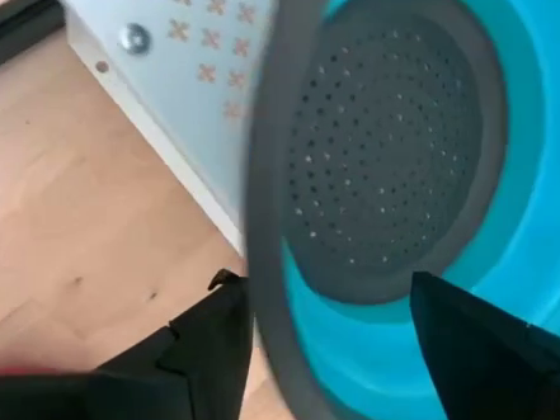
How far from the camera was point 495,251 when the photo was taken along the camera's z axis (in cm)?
19.7

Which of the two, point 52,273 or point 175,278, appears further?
point 175,278

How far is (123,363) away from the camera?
0.202 feet

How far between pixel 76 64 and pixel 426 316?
0.764 feet

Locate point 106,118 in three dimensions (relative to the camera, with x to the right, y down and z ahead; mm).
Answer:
(-104, -55, 250)

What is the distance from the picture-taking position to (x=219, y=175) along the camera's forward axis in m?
0.144

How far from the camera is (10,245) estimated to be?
24.5cm

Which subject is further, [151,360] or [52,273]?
[52,273]

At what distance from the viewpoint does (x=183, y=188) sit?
28.1cm

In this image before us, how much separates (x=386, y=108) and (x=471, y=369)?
0.121m

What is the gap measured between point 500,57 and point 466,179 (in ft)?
0.188

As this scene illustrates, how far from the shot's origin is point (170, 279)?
295 mm

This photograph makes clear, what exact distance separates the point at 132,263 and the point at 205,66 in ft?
0.606

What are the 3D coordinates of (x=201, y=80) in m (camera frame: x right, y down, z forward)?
(-0.025, -0.041, 0.133)

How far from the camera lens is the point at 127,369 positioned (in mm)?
59

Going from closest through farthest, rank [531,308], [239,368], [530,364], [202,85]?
[530,364] < [239,368] < [202,85] < [531,308]

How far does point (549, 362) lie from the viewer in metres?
0.060

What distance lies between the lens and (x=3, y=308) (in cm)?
25.2

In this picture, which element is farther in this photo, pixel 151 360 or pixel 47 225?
pixel 47 225

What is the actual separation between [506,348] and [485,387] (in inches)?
0.43

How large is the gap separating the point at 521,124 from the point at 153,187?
21.5 cm

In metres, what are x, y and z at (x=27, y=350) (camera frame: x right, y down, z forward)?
(-0.162, 0.090, 0.265)

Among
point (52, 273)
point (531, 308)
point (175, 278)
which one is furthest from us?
point (175, 278)
